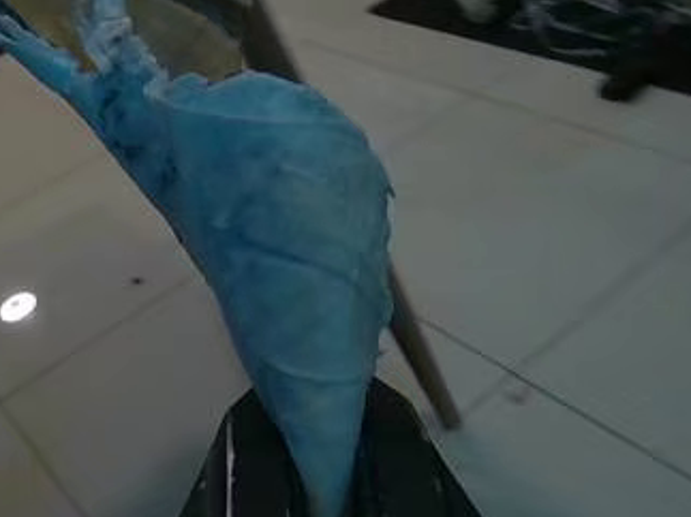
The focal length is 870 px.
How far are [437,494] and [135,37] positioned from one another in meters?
0.07

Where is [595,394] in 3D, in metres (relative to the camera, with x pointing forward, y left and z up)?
(1.142, -0.313, -0.172)

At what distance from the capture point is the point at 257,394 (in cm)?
8.7

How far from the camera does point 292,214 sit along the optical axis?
0.08m

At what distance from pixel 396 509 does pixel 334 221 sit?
0.03m

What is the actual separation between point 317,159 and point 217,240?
0.01m

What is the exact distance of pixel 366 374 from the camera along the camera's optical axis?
8.6 centimetres

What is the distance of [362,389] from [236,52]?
0.06m

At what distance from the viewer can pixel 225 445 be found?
0.09m

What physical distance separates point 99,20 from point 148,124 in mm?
27

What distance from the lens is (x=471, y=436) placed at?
1119 millimetres

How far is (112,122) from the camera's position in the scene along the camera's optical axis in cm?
10.6

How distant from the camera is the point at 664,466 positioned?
1037 millimetres

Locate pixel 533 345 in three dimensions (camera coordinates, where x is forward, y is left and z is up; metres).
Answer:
(1.229, -0.254, -0.119)

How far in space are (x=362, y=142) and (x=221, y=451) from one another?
3.4cm

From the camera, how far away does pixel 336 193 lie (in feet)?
0.28

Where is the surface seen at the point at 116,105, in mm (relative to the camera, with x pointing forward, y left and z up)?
(106, 28, 19)

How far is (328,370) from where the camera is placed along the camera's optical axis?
0.08 metres
